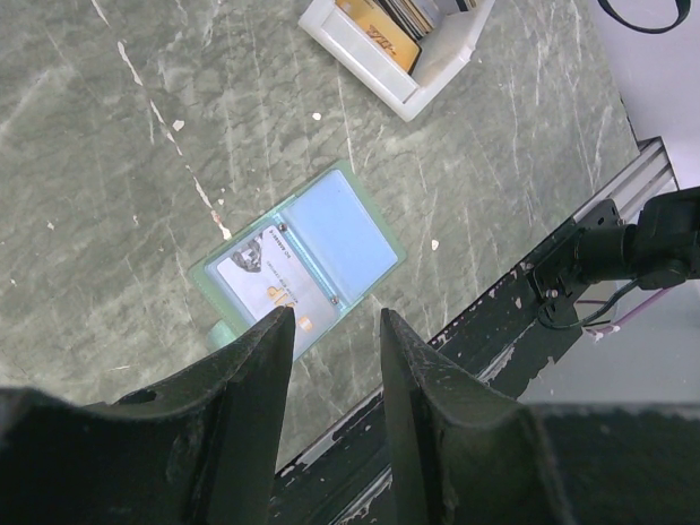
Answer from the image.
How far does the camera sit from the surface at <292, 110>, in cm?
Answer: 35.8 centimeters
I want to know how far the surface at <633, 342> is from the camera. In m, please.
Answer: 0.591 meters
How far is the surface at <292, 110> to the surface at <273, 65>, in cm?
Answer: 3.8 centimeters
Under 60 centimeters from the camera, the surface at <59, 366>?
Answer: Yep
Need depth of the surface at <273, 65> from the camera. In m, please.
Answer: 0.352 meters
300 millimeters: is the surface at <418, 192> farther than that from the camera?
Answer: Yep
